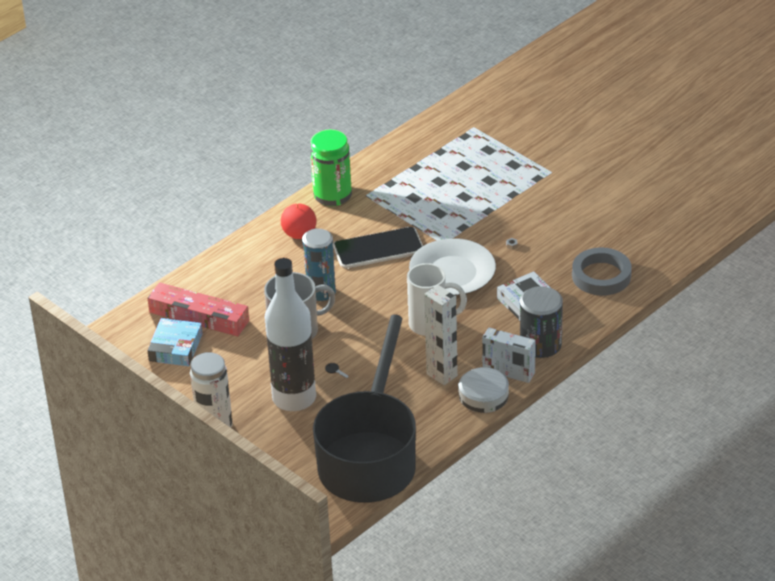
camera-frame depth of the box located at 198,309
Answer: 417 centimetres
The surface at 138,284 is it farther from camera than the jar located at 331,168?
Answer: Yes
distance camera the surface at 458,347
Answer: 412 centimetres
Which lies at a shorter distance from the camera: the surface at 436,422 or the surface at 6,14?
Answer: The surface at 436,422
